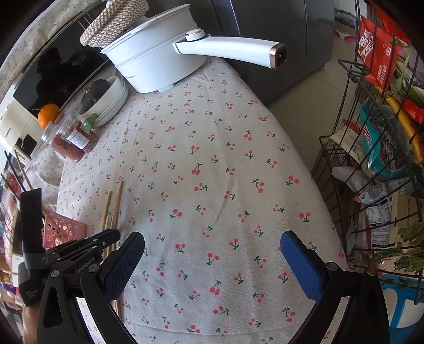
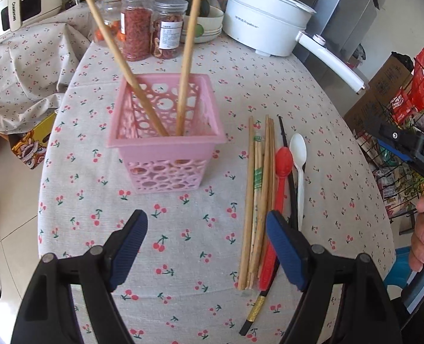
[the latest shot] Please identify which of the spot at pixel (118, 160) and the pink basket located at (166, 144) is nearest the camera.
pink basket located at (166, 144)
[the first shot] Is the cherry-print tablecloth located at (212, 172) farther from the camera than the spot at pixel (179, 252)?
yes
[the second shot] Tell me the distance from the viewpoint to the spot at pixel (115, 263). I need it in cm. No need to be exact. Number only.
6
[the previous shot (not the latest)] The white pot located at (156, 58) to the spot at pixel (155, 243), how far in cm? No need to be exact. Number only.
34
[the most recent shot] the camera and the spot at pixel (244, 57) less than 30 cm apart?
no
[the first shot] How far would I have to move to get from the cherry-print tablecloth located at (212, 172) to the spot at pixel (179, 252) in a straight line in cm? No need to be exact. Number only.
11
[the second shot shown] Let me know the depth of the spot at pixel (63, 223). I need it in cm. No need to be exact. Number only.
15
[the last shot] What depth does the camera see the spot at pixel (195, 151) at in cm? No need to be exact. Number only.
13
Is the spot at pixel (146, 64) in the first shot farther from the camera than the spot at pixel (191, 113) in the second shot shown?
yes
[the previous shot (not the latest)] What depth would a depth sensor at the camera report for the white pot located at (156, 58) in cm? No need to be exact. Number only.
24
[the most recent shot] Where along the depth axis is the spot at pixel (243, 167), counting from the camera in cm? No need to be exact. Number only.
23
